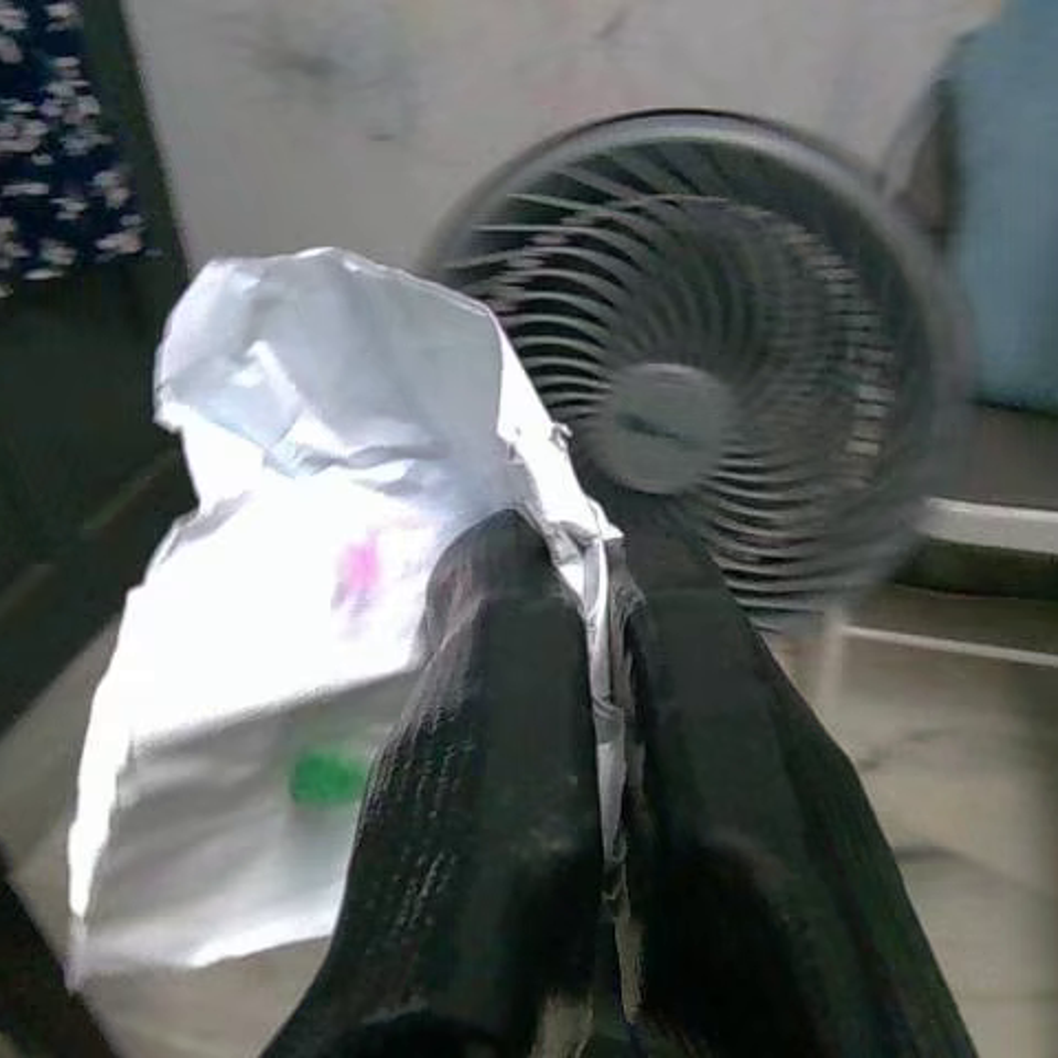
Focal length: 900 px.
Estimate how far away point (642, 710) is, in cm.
6.9
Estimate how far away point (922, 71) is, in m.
1.004
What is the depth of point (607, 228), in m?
0.386
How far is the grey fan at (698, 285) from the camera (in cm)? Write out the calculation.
True size ≈ 23.5 cm
Edges: (579, 130), (903, 552)
Size in the image = √((903 − 579)² + (552 − 130)²) = 532 px
Depth = focal length × true size ÷ size in the image = 900 × 23.5 ÷ 532 = 39.8 cm
